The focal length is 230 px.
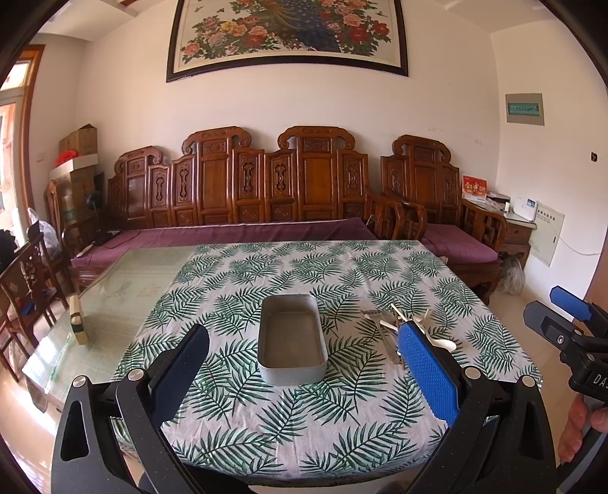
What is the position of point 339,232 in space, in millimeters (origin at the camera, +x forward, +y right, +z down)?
(1329, 206, -149)

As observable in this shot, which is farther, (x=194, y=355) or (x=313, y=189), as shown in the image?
(x=313, y=189)

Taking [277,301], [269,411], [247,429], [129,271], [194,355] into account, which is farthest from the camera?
[129,271]

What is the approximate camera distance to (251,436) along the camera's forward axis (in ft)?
0.917

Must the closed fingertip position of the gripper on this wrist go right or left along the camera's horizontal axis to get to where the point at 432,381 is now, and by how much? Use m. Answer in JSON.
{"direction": "right", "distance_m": 0.053}

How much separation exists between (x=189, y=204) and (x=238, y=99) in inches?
32.61

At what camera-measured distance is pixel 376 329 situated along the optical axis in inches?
19.67

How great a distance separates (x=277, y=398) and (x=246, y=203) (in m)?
1.359

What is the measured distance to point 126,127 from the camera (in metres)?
1.277

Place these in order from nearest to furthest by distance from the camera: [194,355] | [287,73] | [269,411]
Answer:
[194,355]
[269,411]
[287,73]

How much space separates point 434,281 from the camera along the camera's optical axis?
674 mm

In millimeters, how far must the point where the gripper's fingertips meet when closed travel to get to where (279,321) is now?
416

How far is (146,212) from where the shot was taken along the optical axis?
4.889 ft

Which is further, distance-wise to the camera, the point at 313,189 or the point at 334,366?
the point at 313,189

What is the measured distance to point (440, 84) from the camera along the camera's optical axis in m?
1.232

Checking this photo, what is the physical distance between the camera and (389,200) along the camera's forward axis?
111.8 centimetres

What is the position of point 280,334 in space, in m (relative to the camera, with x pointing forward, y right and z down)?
(0.493, -0.051, 0.165)

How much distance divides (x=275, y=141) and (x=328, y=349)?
1434 mm

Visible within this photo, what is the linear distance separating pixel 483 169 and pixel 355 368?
209.2 cm

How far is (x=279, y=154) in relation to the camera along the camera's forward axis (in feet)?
4.769

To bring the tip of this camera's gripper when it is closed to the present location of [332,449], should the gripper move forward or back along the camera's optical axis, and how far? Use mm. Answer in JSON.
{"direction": "forward", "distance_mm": 130}

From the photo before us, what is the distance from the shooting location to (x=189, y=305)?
56.8cm

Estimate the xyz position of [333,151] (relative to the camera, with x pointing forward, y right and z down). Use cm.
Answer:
(145.0, 19.7, -72.2)

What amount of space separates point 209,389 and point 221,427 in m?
0.084

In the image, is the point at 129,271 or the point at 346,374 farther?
the point at 129,271

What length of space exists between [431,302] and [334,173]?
1.154m

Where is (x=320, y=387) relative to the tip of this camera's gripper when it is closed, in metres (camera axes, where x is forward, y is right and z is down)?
(0.241, 0.029, 0.193)
